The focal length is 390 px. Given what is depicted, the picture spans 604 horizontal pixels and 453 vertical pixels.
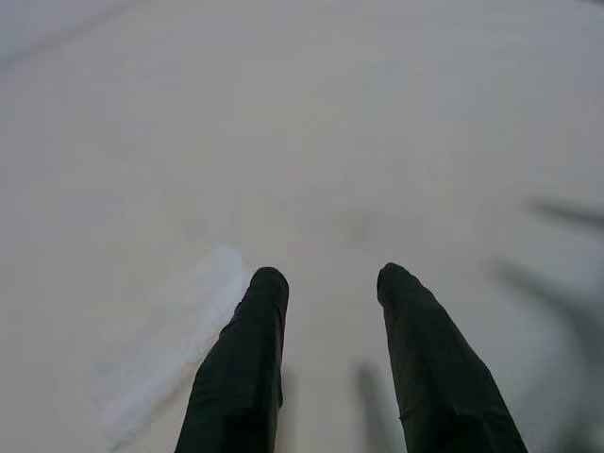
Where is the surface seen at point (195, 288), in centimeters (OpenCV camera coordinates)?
(-6.5, 3.8, 22.6)

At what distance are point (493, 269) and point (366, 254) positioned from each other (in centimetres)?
6.3

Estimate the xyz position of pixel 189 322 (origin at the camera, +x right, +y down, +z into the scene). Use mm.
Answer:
(-64, 54, 210)

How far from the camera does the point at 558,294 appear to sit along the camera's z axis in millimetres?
175

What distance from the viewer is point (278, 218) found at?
9.84 inches

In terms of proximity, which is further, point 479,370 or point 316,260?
point 316,260

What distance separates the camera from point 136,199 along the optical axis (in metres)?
0.309

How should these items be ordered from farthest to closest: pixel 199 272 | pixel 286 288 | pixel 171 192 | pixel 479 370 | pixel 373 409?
pixel 171 192
pixel 199 272
pixel 373 409
pixel 286 288
pixel 479 370

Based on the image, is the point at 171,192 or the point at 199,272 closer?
the point at 199,272

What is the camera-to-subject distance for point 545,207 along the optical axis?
0.207 metres

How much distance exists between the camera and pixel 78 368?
0.675ft

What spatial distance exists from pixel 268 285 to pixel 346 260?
119 mm

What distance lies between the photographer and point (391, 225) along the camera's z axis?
22.3 cm

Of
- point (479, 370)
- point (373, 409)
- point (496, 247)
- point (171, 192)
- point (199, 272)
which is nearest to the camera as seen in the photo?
point (479, 370)

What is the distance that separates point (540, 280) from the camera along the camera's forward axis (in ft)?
0.592

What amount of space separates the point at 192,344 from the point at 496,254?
162 mm

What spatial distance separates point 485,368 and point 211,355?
0.050m

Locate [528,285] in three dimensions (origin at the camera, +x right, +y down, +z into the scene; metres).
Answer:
(0.104, 0.029, 0.180)

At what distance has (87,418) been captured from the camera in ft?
0.606

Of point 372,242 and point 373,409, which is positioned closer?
point 373,409

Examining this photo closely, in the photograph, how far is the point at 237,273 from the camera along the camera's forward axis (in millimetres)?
226

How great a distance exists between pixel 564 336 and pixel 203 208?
225 millimetres

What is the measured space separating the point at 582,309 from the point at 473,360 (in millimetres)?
138
